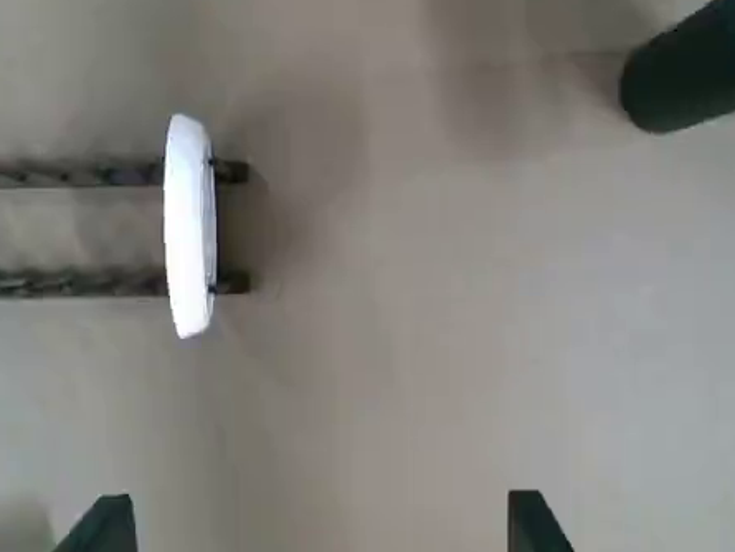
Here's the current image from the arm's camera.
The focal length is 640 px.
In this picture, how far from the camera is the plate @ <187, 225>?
The plate @ <187, 225> sits about 0.445 meters away.
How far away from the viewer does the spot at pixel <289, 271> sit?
0.631 meters.
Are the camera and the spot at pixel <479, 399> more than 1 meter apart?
nope
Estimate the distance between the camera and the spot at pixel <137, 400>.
I'd estimate 0.627 meters.
